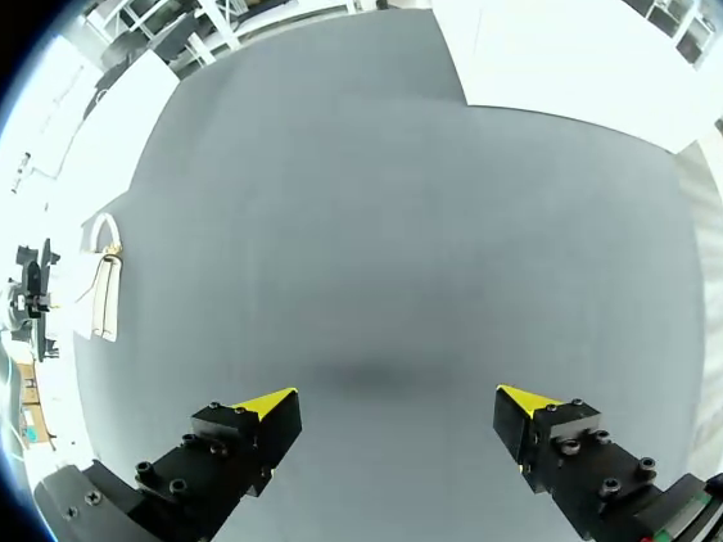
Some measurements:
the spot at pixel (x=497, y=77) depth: 22 cm
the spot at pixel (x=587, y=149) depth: 20 cm
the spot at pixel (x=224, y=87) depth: 35 cm
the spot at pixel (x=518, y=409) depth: 8 cm
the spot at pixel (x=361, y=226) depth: 23 cm
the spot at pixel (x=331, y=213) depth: 24 cm
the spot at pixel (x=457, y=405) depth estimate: 18 cm
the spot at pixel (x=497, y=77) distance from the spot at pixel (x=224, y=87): 43 cm
